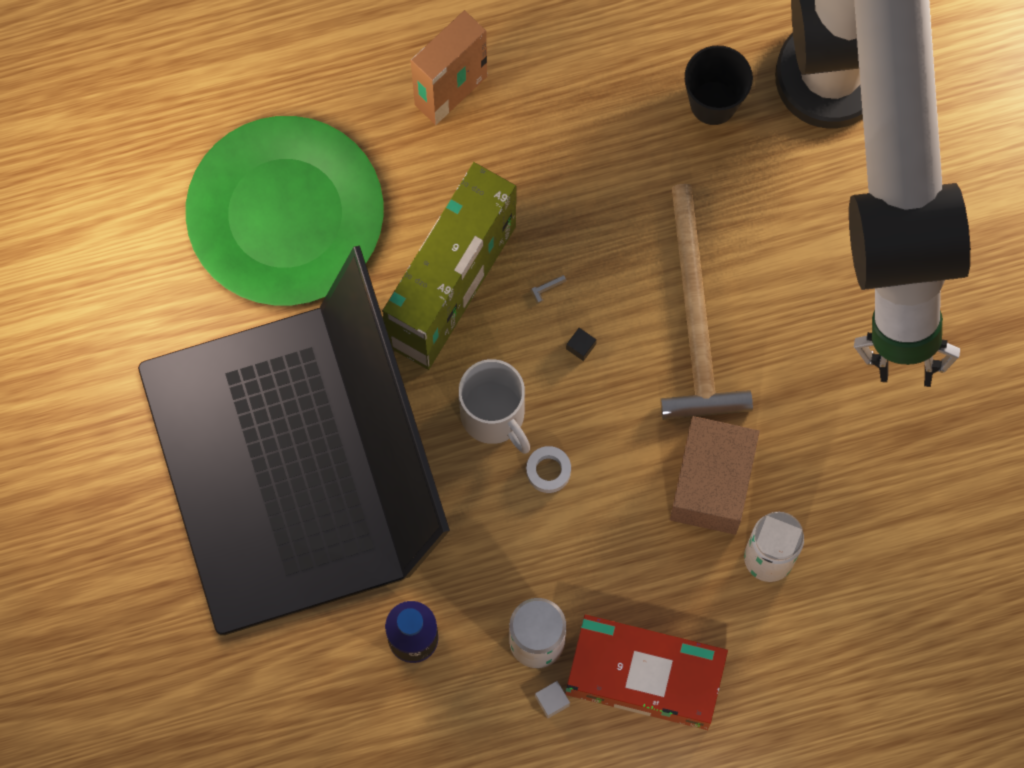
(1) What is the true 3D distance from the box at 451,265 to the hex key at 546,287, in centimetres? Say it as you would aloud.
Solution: twenty centimetres
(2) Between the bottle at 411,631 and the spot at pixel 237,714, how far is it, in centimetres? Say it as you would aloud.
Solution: twenty-six centimetres
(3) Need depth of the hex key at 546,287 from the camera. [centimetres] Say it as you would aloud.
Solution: three hundred seventy-eight centimetres
